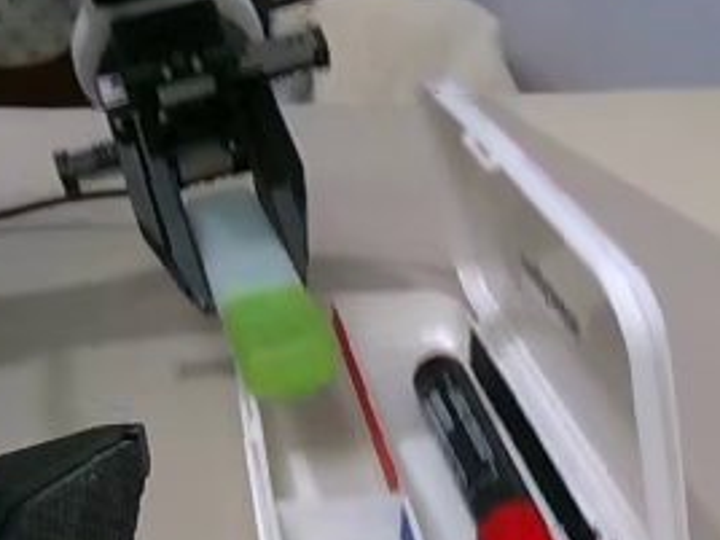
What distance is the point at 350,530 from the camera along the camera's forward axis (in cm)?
28.6

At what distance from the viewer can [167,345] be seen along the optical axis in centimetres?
40.5

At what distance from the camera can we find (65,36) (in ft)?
1.38

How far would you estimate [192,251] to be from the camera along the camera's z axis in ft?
1.18

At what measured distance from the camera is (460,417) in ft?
1.04

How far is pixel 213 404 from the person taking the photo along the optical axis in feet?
1.19

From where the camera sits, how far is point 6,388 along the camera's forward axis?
375 mm

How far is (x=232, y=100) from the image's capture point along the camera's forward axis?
0.37 m

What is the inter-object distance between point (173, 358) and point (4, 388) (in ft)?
0.20

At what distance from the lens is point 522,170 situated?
0.28 meters

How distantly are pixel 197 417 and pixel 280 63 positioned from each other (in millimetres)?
123

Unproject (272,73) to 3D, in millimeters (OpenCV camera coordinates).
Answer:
(-29, -66, 371)

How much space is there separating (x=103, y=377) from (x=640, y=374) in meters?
0.22

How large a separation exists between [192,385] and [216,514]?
3.20 inches

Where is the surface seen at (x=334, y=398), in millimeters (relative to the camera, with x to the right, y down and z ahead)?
(-8, 43, 356)

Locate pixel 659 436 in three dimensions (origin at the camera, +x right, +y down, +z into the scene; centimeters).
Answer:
(6.5, 3.6, 22.4)
